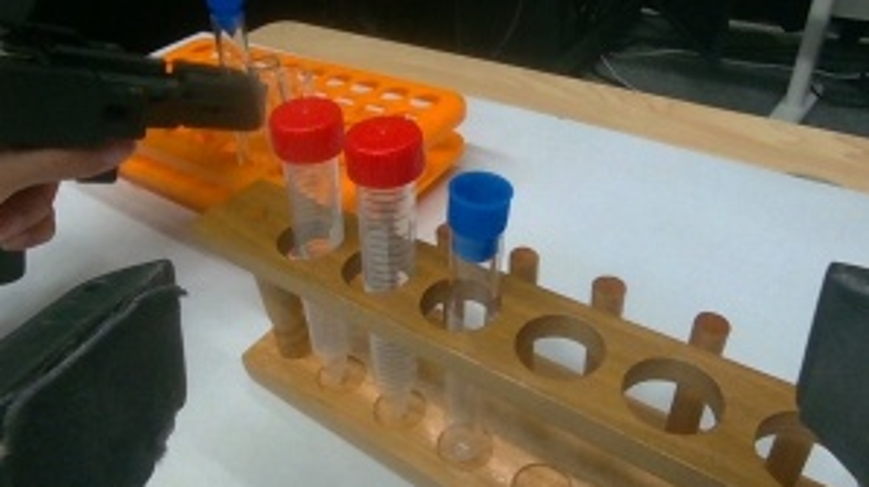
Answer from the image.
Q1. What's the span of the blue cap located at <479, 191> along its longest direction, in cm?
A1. 2cm

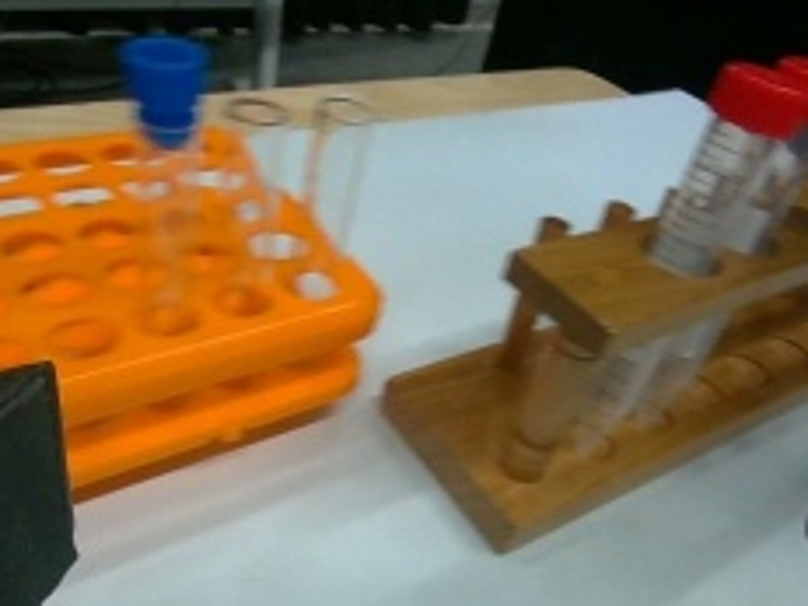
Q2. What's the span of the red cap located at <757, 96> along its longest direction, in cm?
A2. 2cm

